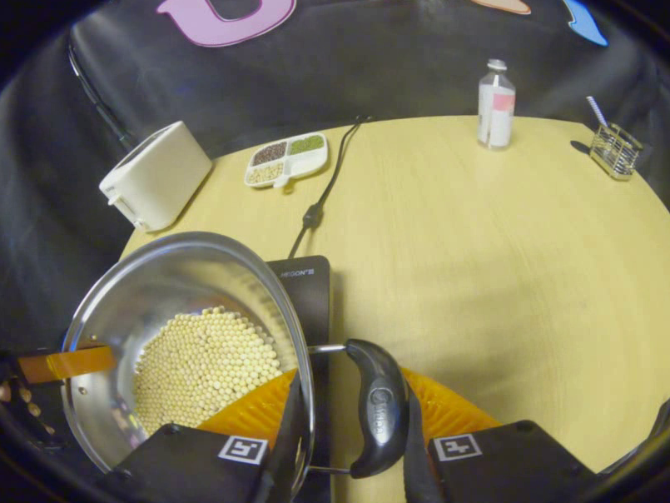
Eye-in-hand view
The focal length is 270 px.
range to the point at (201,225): 45 centimeters
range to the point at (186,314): 23 centimeters
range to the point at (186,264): 21 centimeters
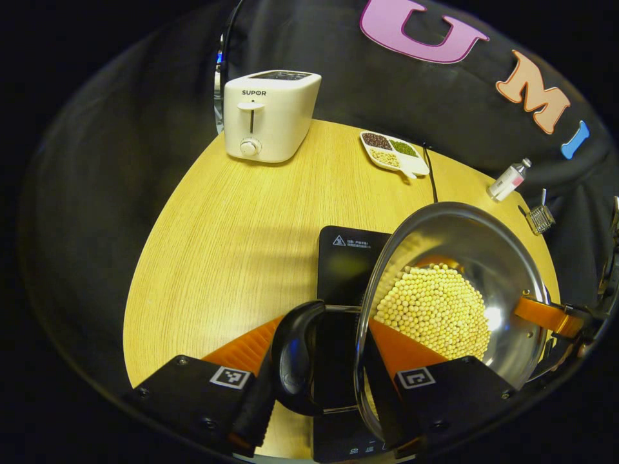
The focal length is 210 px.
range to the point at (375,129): 51 centimeters
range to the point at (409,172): 38 centimeters
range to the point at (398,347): 9 centimeters
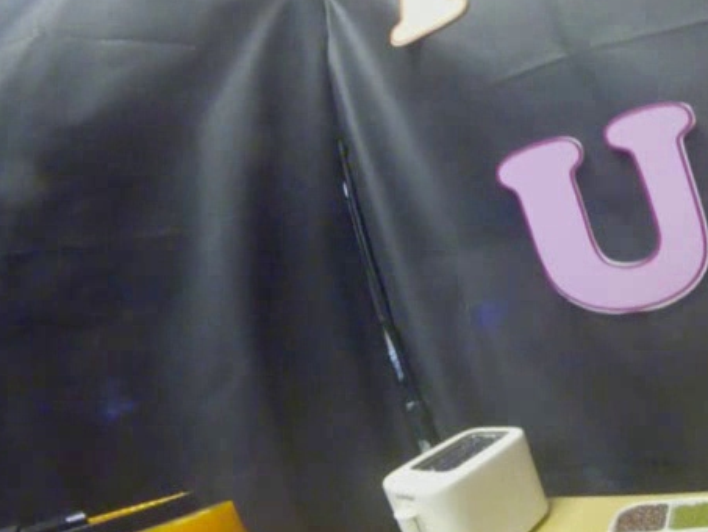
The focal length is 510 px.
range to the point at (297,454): 75 centimeters
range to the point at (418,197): 82 centimeters
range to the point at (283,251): 80 centimeters
